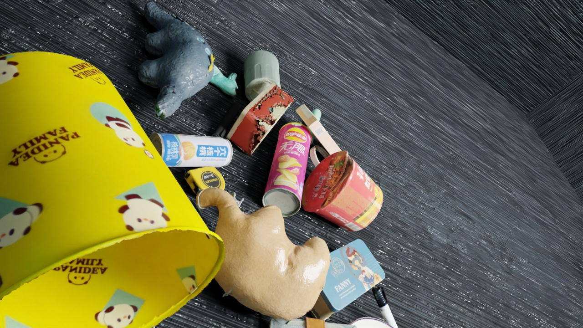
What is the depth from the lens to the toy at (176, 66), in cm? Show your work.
Edges: (170, 14), (161, 118)
Actual size parallel to the image plane ≈ 20.0 cm
Apparent size = √((170 - 161)² + (118 - 14)²) = 104 px
Focal length ≈ 420 px
Distance from the camera = focal length · actual size / apparent size = 420 · 20.0 / 104 = 80.8 cm
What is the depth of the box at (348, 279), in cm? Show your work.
Edges: (311, 312), (379, 264)
Actual size parallel to the image plane ≈ 14.0 cm
Apparent size = √((379 - 311)² + (312 - 264)²) = 83 px
Distance from the camera = focal length · actual size / apparent size = 420 · 14.0 / 83 = 70.8 cm
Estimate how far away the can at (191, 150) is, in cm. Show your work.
Edges: (153, 144), (232, 149)
Actual size parallel to the image plane ≈ 13.2 cm
Apparent size = √((232 - 153)² + (149 - 144)²) = 79 px
Distance from the camera = focal length · actual size / apparent size = 420 · 13.2 / 79 = 70.2 cm
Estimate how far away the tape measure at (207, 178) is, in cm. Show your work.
Edges: (187, 182), (223, 176)
Actual size parallel to the image plane ≈ 5.9 cm
Apparent size = √((223 - 187)² + (182 - 176)²) = 36 px
Distance from the camera = focal length · actual size / apparent size = 420 · 5.9 / 36 = 68.8 cm
